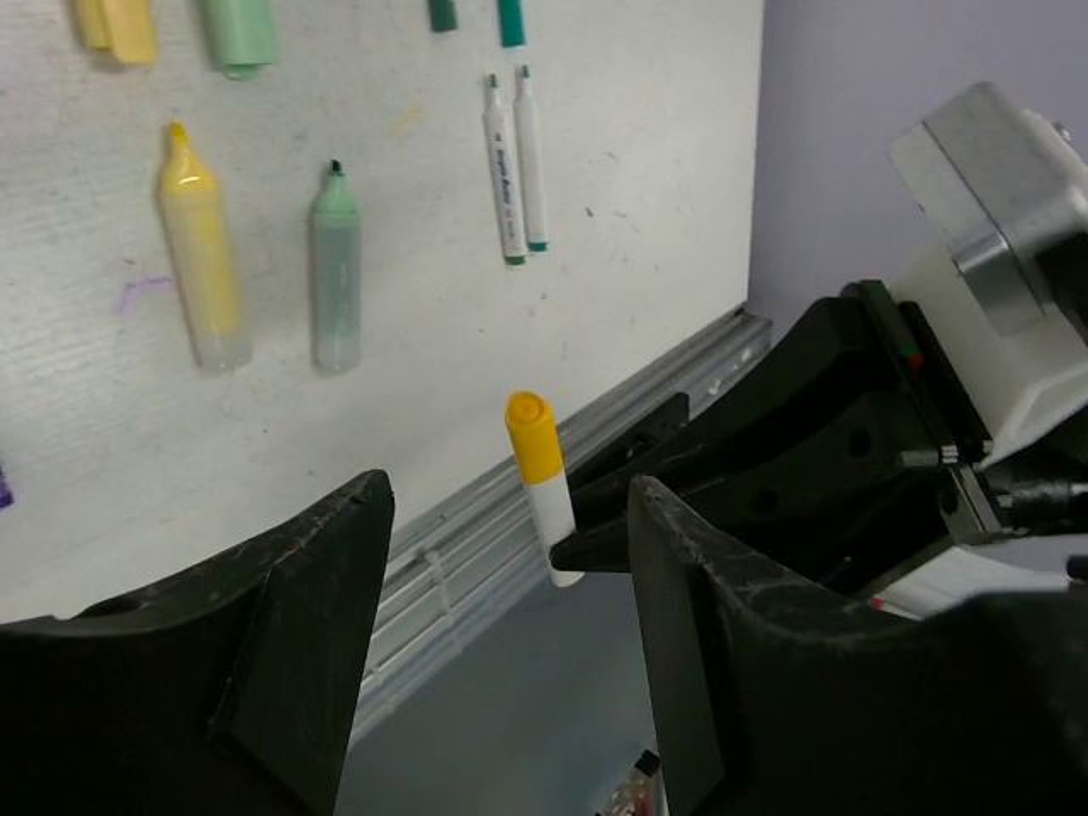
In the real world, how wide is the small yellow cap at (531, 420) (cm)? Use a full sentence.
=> The true width of the small yellow cap at (531, 420) is 1.2 cm.
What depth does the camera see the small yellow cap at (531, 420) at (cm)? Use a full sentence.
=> The small yellow cap at (531, 420) appears at a camera distance of 17.1 cm.
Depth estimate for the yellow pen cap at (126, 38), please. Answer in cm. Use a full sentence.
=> In this image, the depth of the yellow pen cap at (126, 38) is roughly 23.6 cm.
